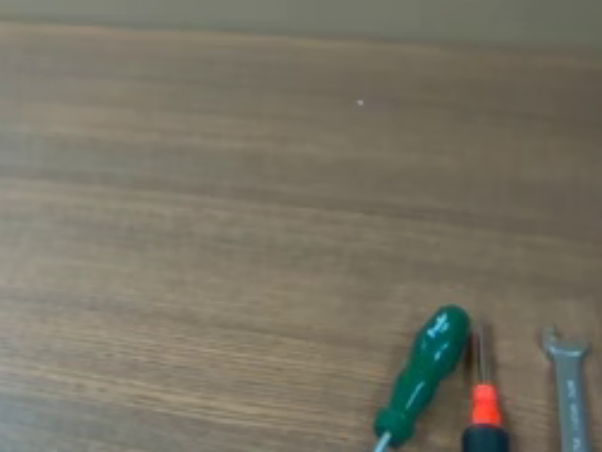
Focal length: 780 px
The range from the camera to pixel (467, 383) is 331 millimeters.
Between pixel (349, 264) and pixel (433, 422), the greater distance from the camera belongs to pixel (349, 264).
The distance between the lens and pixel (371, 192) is 443 millimeters.
